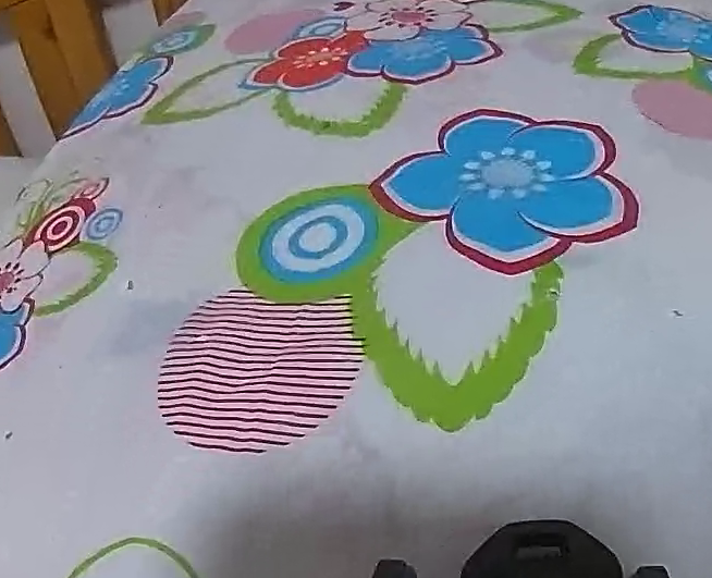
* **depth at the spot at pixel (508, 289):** 17.9 cm
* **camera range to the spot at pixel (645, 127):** 23.5 cm
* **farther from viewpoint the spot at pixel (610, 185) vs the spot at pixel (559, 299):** The spot at pixel (610, 185)
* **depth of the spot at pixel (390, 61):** 30.7 cm
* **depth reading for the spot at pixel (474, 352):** 16.4 cm
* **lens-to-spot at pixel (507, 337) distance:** 16.6 cm
